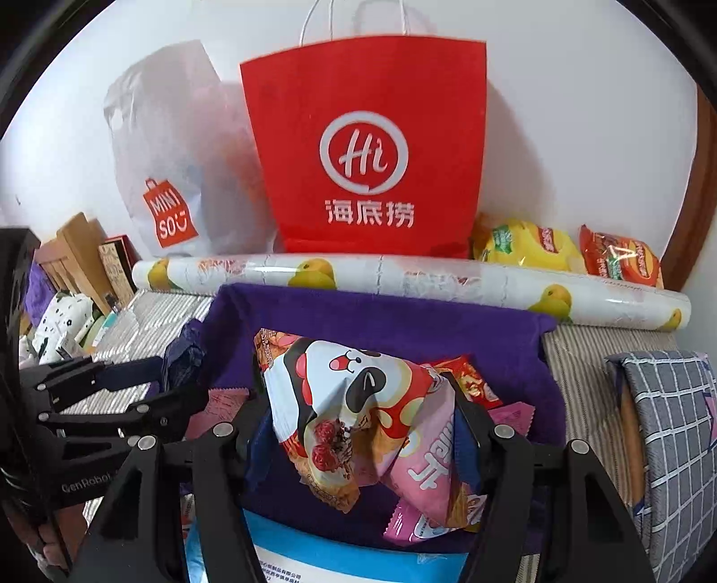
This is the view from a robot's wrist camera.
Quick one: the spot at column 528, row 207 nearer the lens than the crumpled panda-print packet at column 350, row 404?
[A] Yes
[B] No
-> [B] No
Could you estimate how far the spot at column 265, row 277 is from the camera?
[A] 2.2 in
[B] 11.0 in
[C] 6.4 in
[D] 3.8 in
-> [B] 11.0 in
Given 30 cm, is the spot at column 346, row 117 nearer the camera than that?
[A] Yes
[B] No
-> [A] Yes
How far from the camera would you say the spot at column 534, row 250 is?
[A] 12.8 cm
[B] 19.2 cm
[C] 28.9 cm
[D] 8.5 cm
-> [C] 28.9 cm
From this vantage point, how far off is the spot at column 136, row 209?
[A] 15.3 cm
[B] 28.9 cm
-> [B] 28.9 cm
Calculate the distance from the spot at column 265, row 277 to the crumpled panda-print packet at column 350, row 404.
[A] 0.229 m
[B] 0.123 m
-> [A] 0.229 m
